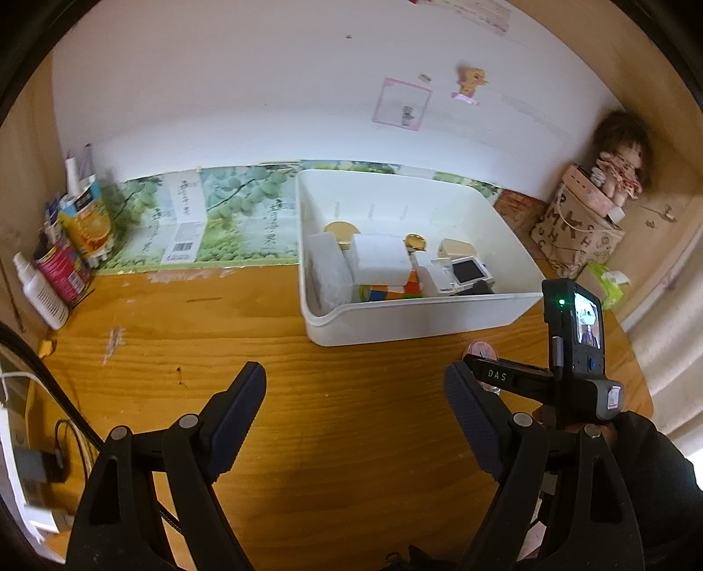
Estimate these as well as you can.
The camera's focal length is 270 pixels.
> How much depth separates point x=351, y=137 from point x=445, y=237?
~12.1 cm
> How much more depth does point x=160, y=267 have than point x=160, y=396?
~10.3 cm
> Quick one: depth of point x=142, y=178?
~29.5 cm
> For point x=542, y=240 and point x=313, y=448, how much farther from the camera is the first?
~28.3 cm
> how far is point x=160, y=267 from point x=313, y=448 in real life
~31.8 cm
